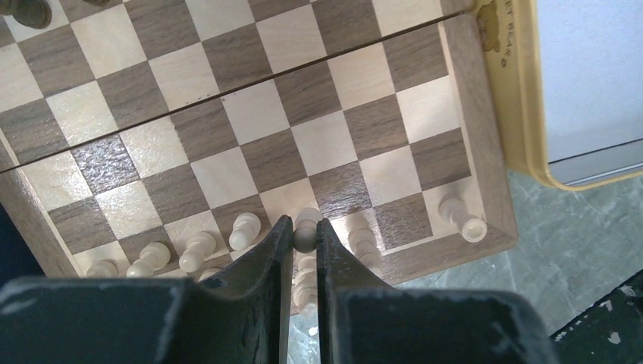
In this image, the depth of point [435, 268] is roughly 8 inches.
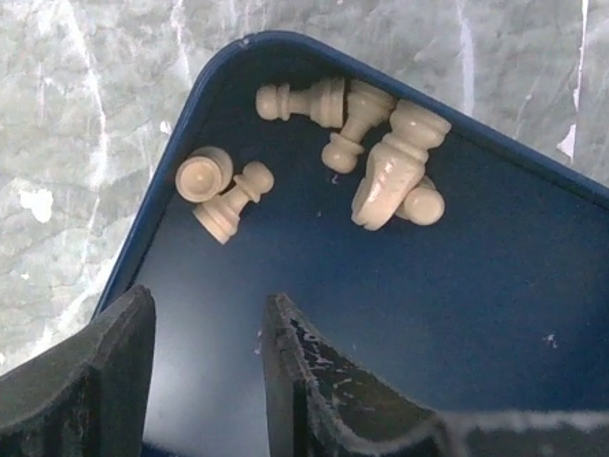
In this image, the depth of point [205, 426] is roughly 8 inches.
